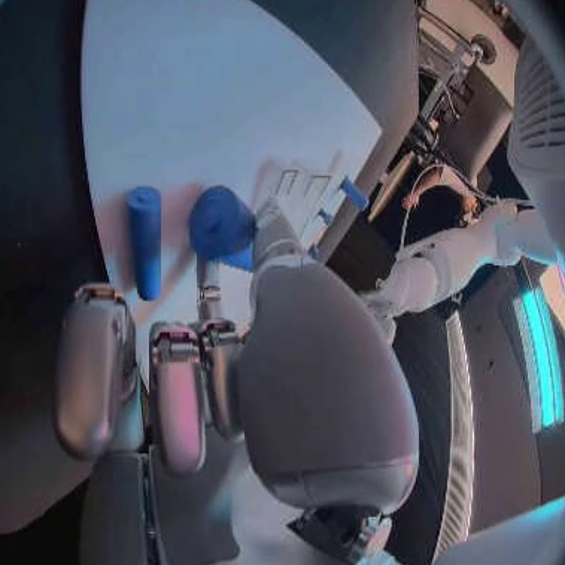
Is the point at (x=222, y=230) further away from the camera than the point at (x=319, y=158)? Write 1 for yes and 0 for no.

0

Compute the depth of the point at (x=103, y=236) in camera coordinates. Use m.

0.065

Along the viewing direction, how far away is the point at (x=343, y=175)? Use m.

0.273

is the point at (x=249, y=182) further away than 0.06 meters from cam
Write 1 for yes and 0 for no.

1

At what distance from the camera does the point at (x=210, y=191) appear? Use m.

0.103

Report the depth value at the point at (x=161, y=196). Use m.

0.082

